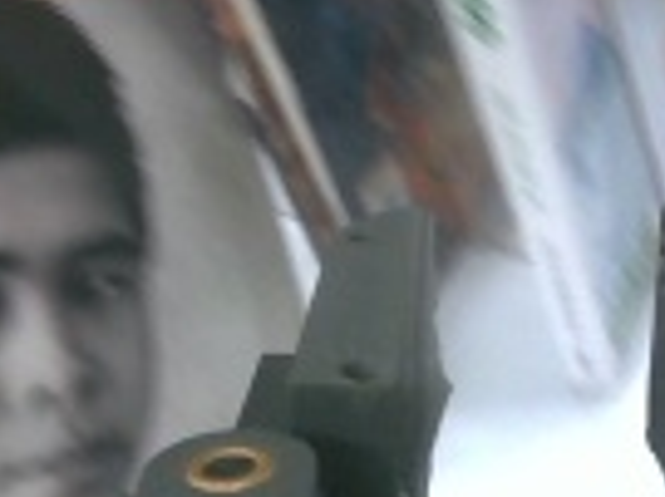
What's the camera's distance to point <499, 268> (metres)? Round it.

0.39

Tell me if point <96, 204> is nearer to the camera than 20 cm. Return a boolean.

False

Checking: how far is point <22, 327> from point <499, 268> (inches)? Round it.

7

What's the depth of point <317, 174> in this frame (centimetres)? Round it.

33

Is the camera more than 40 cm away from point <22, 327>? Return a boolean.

False

